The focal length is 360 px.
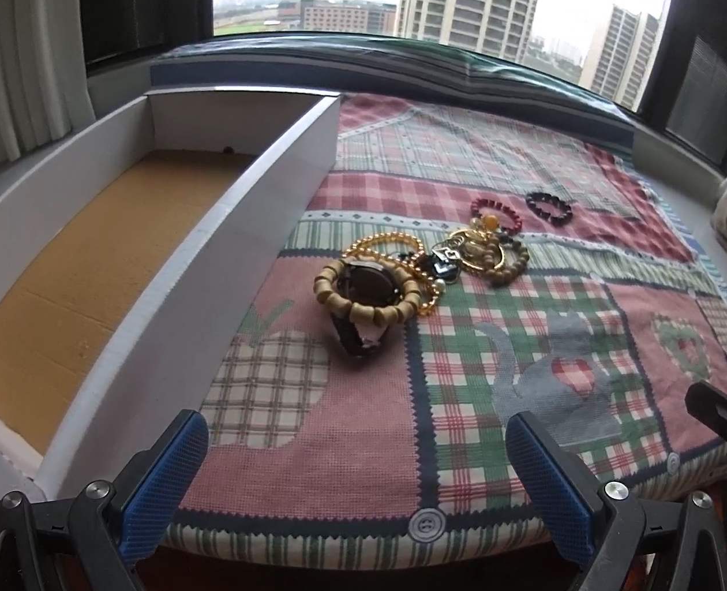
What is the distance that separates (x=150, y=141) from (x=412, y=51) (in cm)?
54.1

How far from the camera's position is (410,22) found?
2.220ft

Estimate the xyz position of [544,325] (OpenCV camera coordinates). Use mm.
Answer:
(171, 27, 304)

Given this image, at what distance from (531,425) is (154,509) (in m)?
0.11

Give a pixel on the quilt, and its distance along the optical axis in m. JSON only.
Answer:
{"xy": [358, 421], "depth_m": 0.225}

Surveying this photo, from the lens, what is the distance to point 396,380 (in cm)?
25.2

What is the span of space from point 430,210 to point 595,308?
22.0 cm

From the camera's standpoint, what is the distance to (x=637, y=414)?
0.24m

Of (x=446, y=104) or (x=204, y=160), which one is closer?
(x=204, y=160)

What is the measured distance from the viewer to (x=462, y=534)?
180mm

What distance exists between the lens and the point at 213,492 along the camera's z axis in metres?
0.18

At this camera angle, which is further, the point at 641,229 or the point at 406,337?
the point at 641,229

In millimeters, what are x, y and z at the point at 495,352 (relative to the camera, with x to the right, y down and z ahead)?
(110, 47, 279)

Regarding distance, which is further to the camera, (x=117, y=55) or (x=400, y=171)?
(x=117, y=55)

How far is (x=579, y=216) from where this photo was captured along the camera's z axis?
1.464ft

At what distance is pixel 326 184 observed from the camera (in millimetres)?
424

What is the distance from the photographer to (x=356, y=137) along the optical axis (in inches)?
20.99

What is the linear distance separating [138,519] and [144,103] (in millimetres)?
558
